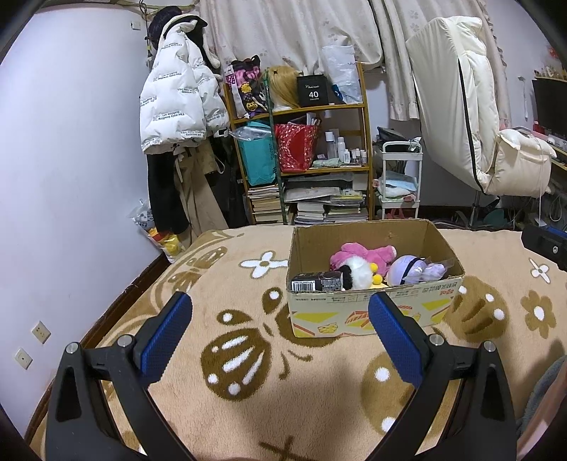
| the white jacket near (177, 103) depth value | 72.0 cm |
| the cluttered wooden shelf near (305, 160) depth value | 106.5 cm |
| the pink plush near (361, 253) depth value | 34.3 cm |
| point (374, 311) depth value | 9.9 cm |
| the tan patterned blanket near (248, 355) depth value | 28.5 cm |
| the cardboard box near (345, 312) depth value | 25.2 cm |
